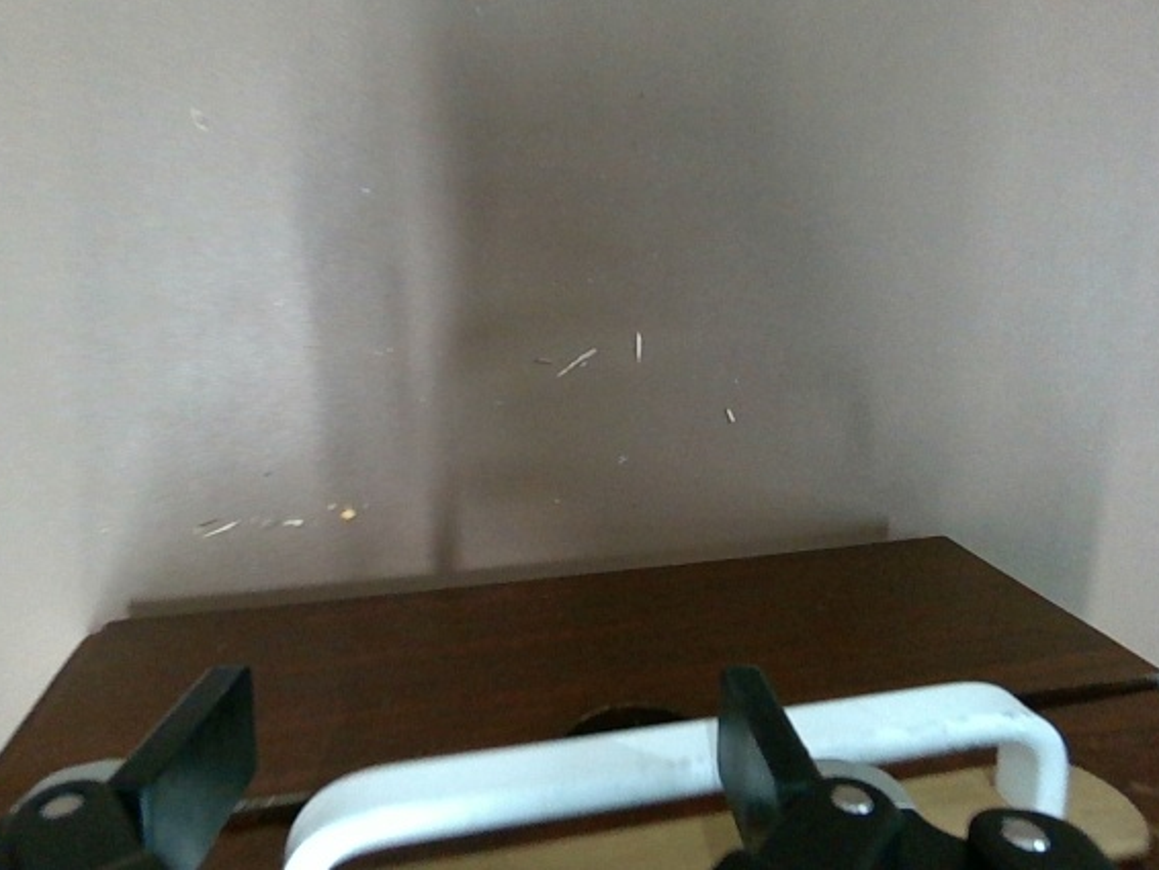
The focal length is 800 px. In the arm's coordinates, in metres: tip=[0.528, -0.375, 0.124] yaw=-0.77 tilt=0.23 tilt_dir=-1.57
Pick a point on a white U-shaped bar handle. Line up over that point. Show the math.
White U-shaped bar handle: at (428, 799)
Spot straight below the gripper: (448, 466)
Gap right in the picture ≈ -0.013 m
Gap up in the picture ≈ -0.021 m
Picture right, in the arm's axes = (cos(yaw), sin(yaw)) = (cos(-0.77), sin(-0.77)) = (0.718, -0.696)
Picture up, in the arm's axes = (-sin(yaw), cos(yaw)) = (0.696, 0.718)
Move = gap right * picture right + gap up * picture up = -0.013 * (0.718, -0.696) + (-0.021) * (0.696, 0.718) = (-0.024, -0.006) m
New position = tip + move = (0.528, -0.375) + (-0.024, -0.006) = (0.504, -0.381) m
Length of the move = sqrt((-0.024)^2 + (-0.006)^2) = 0.025 m
Lined up to begin with (within 0.02 m)? 0.025 >= 0.02, so no
